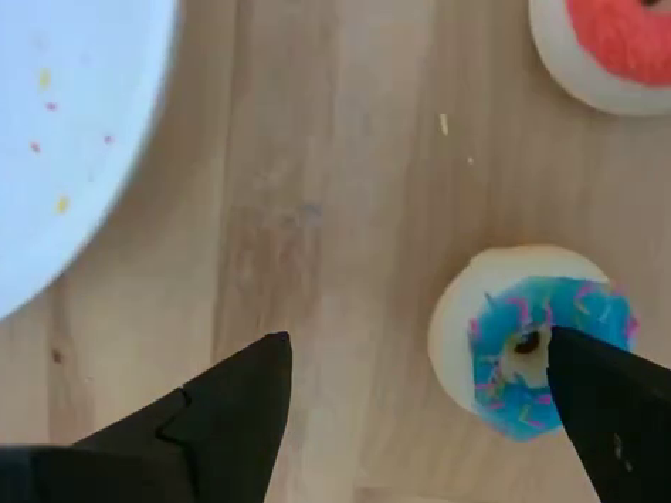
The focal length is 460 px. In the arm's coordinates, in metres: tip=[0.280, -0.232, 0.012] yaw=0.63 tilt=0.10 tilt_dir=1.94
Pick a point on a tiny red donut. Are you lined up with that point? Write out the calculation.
Tiny red donut: pixel (668, 41)
Going straight down, the gripper lands at: (403, 297)
Gap right in the picture ≈ 0.053 m
Gap up in the picture ≈ 0.066 m
Picture right, in the arm's axes = (cos(yaw), sin(yaw)) = (cos(0.63), sin(0.63)) = (0.808, 0.589)
Picture up, in the arm's axes = (-sin(yaw), cos(yaw)) = (-0.589, 0.808)
Move = gap right × picture right + gap up × picture up = 0.053 × (0.808, 0.589) + 0.066 × (-0.589, 0.808) = (0.004, 0.085) m
Goal = tip + move = (0.280, -0.232) + (0.004, 0.085) = (0.284, -0.147) m
Distance to move = √(0.004² + 0.085²) = 0.085 m
Lined up (within 0.02 m)? 0.085 ≥ 0.02, so no
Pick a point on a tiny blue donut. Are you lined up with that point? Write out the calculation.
Tiny blue donut: pixel (524, 354)
Going straight down, the gripper lands at: (403, 297)
Gap right in the picture ≈ 0.027 m
Gap up in the picture ≈ -0.006 m
Picture right, in the arm's axes = (cos(yaw), sin(yaw)) = (cos(0.63), sin(0.63)) = (0.808, 0.589)
Picture up, in the arm's axes = (-sin(yaw), cos(yaw)) = (-0.589, 0.808)
Move = gap right × picture right + gap up × picture up = 0.027 × (0.808, 0.589) + (-0.006) × (-0.589, 0.808) = (0.025, 0.011) m
Goal = tip + move = (0.280, -0.232) + (0.025, 0.011) = (0.305, -0.221) m
Distance to move = √(0.025² + 0.011²) = 0.027 m
Lined up (within 0.02 m)? 0.027 ≥ 0.02, so no
